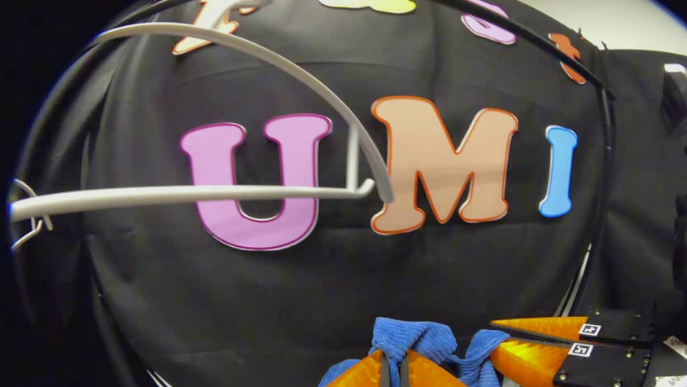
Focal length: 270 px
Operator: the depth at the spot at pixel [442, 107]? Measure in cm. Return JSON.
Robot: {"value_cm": 46.5}
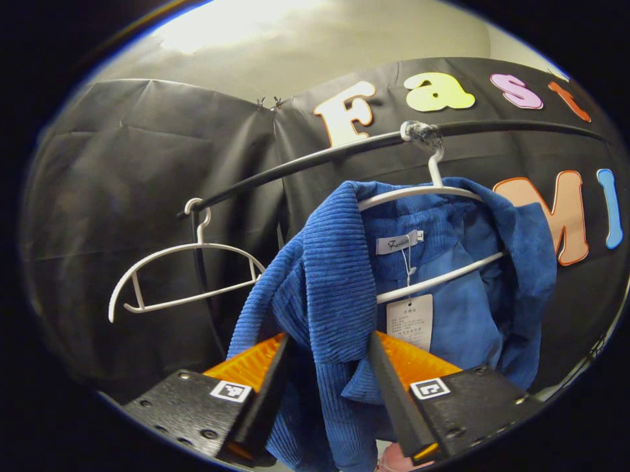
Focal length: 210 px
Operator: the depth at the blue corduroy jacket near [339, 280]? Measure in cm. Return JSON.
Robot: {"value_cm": 11.4}
